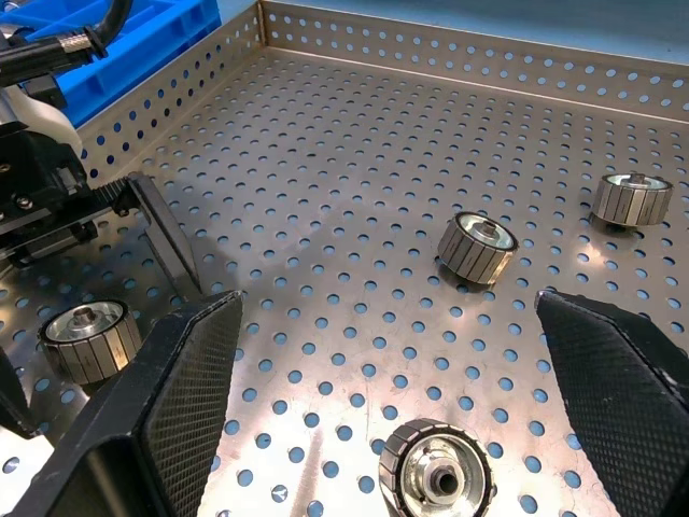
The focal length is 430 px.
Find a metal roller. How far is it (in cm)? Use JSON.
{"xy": [477, 247], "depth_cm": 21.3}
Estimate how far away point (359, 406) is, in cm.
19.0
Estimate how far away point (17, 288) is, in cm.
22.7
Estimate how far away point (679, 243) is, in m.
0.250
